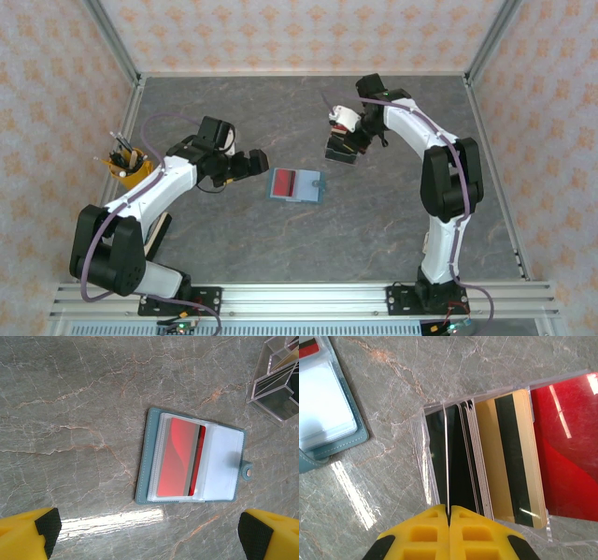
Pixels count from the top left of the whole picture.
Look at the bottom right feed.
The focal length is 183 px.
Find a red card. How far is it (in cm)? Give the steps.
Position in the image: (565, 448)
Edge pixels: (564, 380), (564, 516)
Span in pixels = 516 - 380 = 136 px
Physical span ≈ 8.1 cm
Depth = focal length * physical span / span in pixels = 183 * 8.1 / 136 = 10.9 cm
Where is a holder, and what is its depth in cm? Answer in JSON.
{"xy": [355, 424], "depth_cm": 15.6}
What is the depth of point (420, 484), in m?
0.17
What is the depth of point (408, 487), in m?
0.17
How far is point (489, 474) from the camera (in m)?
0.12
